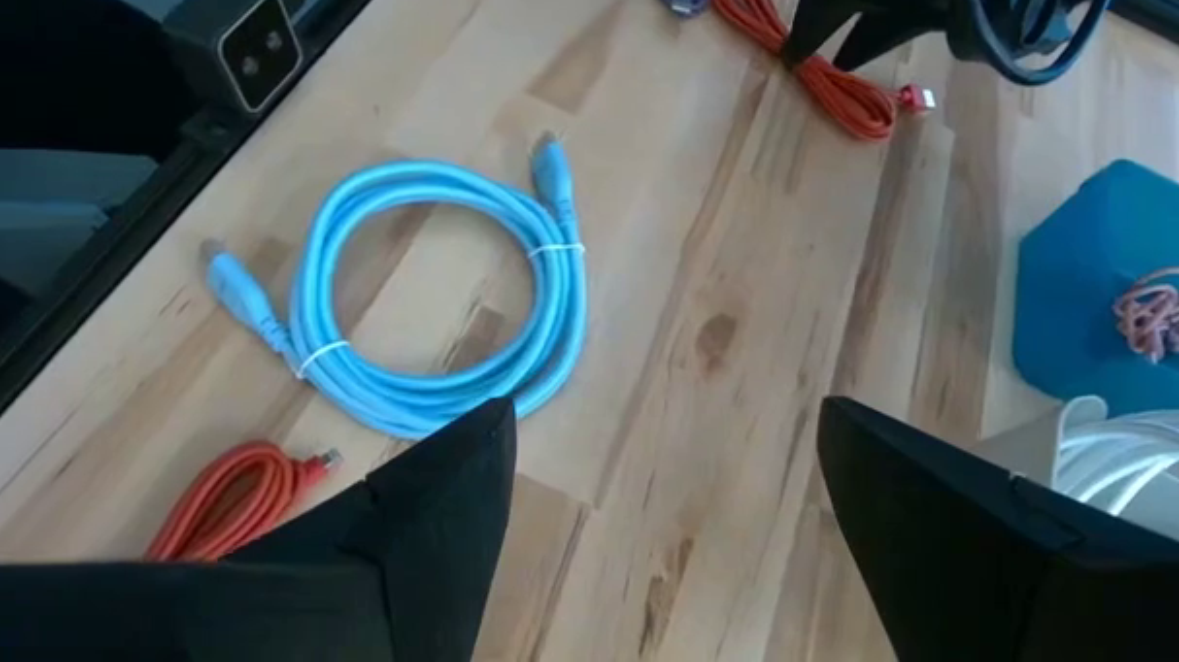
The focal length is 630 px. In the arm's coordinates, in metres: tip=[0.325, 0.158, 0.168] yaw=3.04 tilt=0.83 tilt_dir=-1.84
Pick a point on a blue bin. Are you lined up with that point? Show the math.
Blue bin: pixel (1135, 226)
Where the gripper would land if it went straight down: (565, 537)
Offset right in the image ≈ 0.322 m
Offset up in the image ≈ 0.177 m
Image right, in the arm's axes = (cos(yaw), sin(yaw)) = (cos(3.04), sin(3.04)) = (-0.995, 0.101)
Image up, in the arm's axes = (-sin(yaw), cos(yaw)) = (-0.101, -0.995)
Move = offset right · image right + offset up · image up = 0.322 · (-0.995, 0.101) + 0.177 · (-0.101, -0.995) = (-0.338, -0.144) m
Goal = tip + move = (0.325, 0.158) + (-0.338, -0.144) = (-0.013, 0.014) m
Length of the move = √((-0.338)² + (-0.144)²) = 0.367 m
Lined up (within 0.02 m)? 0.367 ≥ 0.02, so no
